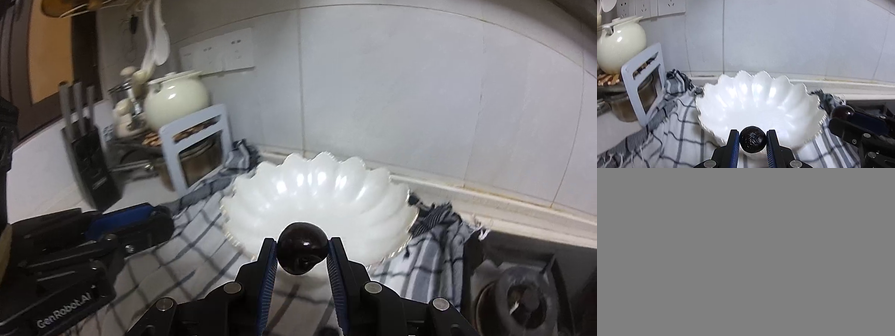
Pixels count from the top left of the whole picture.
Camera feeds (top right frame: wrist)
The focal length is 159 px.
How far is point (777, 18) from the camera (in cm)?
40.6
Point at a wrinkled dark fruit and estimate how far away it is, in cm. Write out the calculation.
Location: (753, 139)
Edge pixels: (748, 126), (757, 152)
Span in the image = sqrt((757 - 748)^2 + (152 - 126)^2) = 28 px
True span: about 2.2 cm
Distance from the camera = focal length * true span / span in the image = 159 * 2.2 / 28 = 12.5 cm
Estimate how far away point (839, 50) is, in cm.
46.4
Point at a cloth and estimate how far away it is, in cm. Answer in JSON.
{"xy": [656, 151], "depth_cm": 27.5}
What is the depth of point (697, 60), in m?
0.457
